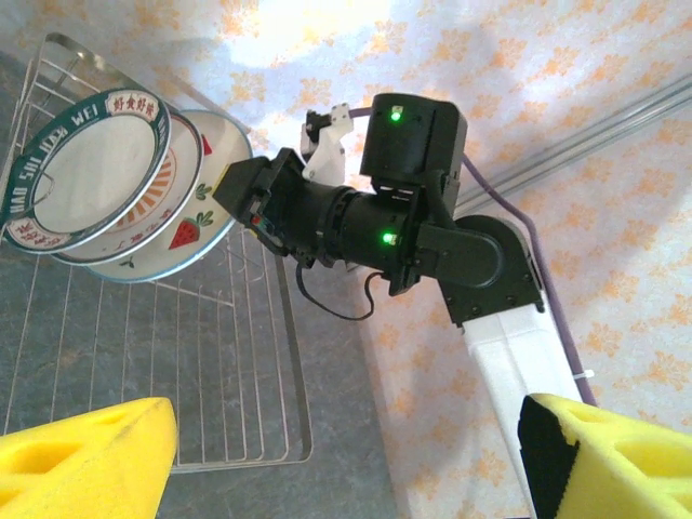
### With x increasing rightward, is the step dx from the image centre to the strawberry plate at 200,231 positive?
no

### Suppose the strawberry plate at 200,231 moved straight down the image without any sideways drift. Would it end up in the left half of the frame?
yes

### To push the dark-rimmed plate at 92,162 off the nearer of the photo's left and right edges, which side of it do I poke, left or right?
right

